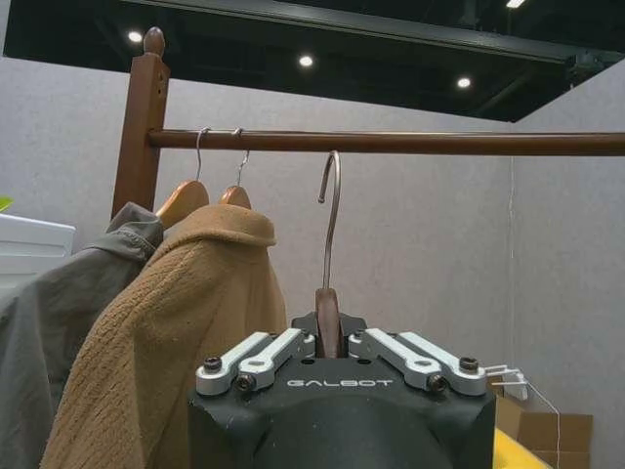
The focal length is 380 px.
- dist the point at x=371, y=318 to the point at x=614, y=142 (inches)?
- About 63 inches.
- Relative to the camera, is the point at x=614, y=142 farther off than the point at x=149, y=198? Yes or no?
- No.
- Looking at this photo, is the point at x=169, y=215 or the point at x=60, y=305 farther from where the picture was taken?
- The point at x=169, y=215.
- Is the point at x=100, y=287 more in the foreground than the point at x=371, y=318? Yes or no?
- Yes.
